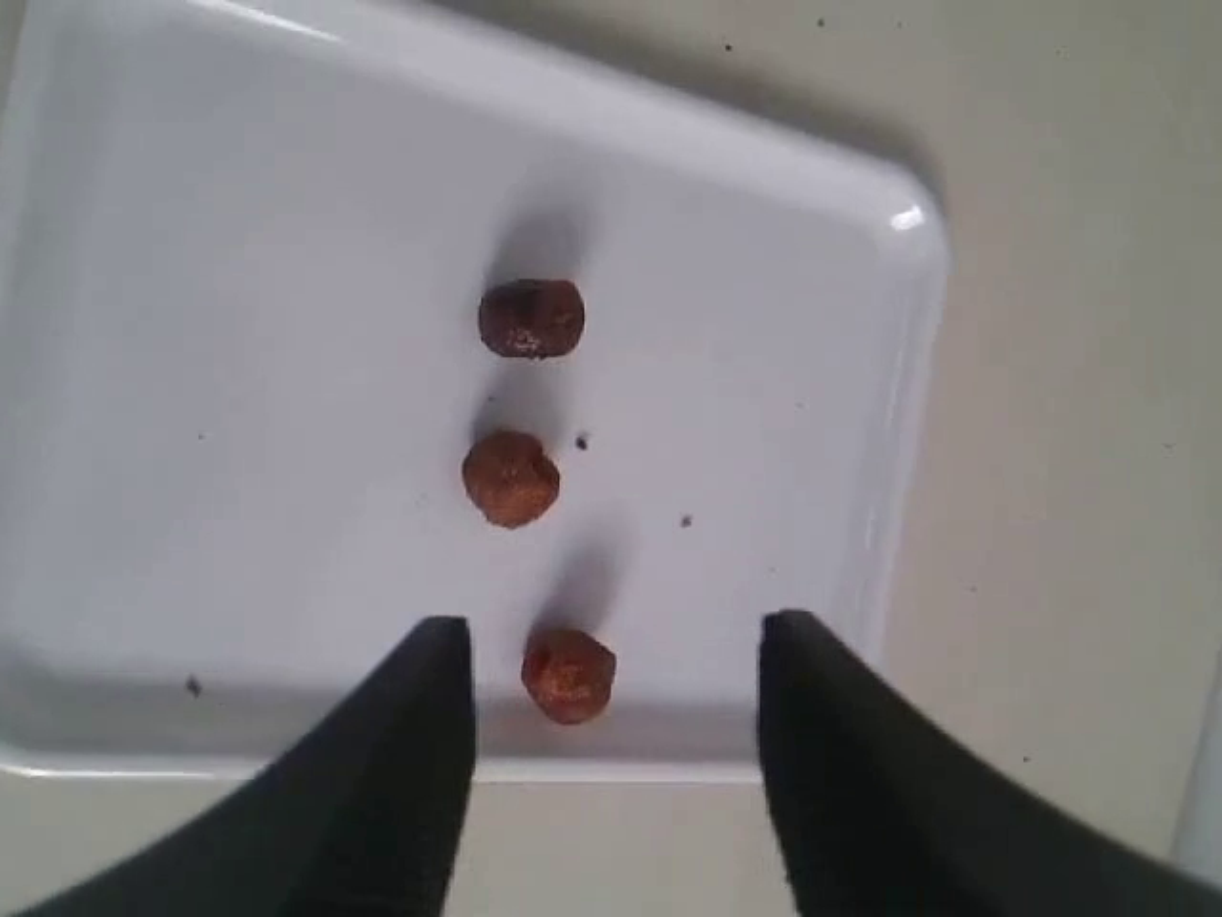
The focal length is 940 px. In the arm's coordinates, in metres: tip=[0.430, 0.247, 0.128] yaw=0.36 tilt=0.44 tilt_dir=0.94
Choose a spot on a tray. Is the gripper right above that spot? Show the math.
Tray: at (264, 201)
Where the gripper would land: (410, 482)
Error right in the picture ≈ -0.034 m
Error up in the picture ≈ 0.071 m
Picture right, in the arm's axes = (cos(yaw), sin(yaw)) = (cos(0.36), sin(0.36)) = (0.936, 0.352)
Picture up, in the arm's axes = (-sin(yaw), cos(yaw)) = (-0.352, 0.936)
Move = error right * picture right + error up * picture up = -0.034 * (0.936, 0.352) + 0.071 * (-0.352, 0.936) = (-0.057, 0.054) m
New position = tip + move = (0.430, 0.247) + (-0.057, 0.054) = (0.373, 0.301) m
Distance to move = sqrt((-0.057)^2 + 0.054^2) = 0.079 m
Lined up (within 0.02 m)? 0.079 >= 0.02, so no
